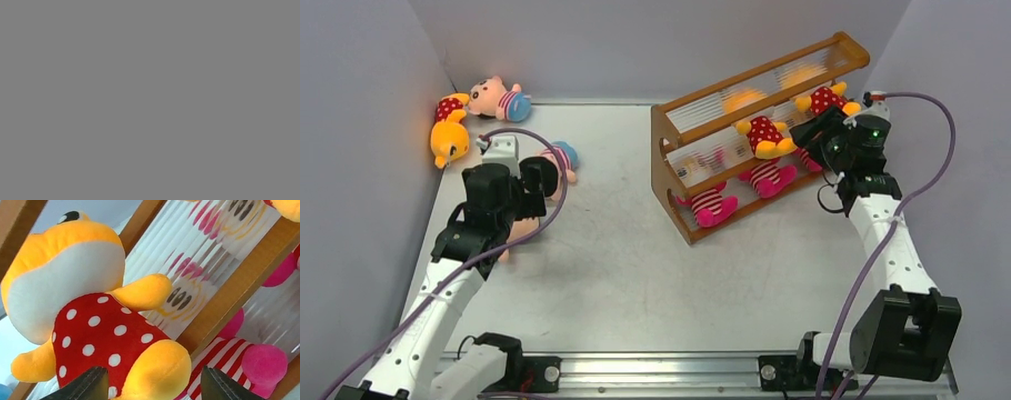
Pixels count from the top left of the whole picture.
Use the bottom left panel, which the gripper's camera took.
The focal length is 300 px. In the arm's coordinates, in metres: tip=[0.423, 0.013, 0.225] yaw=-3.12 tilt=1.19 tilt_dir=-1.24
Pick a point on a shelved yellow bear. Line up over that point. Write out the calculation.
Shelved yellow bear: pixel (85, 333)
Going straight down, the gripper lands at: (177, 372)
Offset right in the image ~ -0.059 m
Offset up in the image ~ 0.027 m
Image right, in the arm's axes = (cos(yaw), sin(yaw)) = (cos(-3.12), sin(-3.12)) = (-1.000, -0.022)
Image up, in the arm's axes = (-sin(yaw), cos(yaw)) = (0.022, -1.000)
Move = offset right * image right + offset up * image up = -0.059 * (-1.000, -0.022) + 0.027 * (0.022, -1.000) = (0.060, -0.026) m
Goal = tip + move = (0.423, 0.013) + (0.060, -0.026) = (0.483, -0.013) m
Length of the move = sqrt(0.060**2 + (-0.026)**2) = 0.065 m
Already lined up (within 0.02 m)? 0.065 >= 0.02, so no
